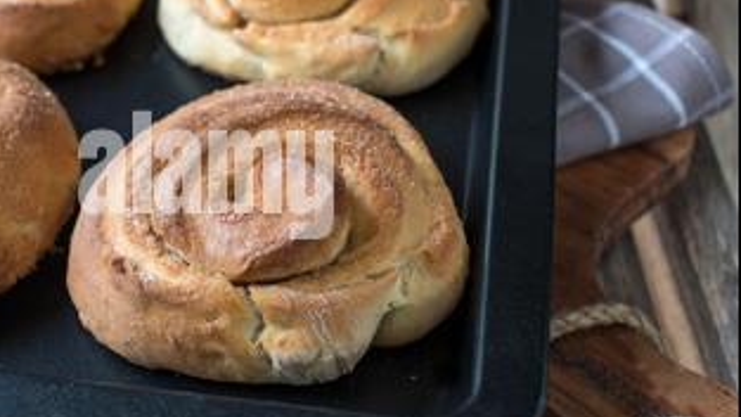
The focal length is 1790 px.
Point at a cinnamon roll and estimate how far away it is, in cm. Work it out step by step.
Pixel: (268, 240)
Edge pixels: (69, 268), (453, 212)
Span in pixels = sqrt((453 - 69)^2 + (268 - 212)^2) = 388 px
Physical span ≈ 11.0 cm
Depth = focal length * physical span / span in pixels = 1790 * 11.0 / 388 = 50.7 cm
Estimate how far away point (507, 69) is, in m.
0.557
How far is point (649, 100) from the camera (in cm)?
62.7
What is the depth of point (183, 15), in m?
0.602
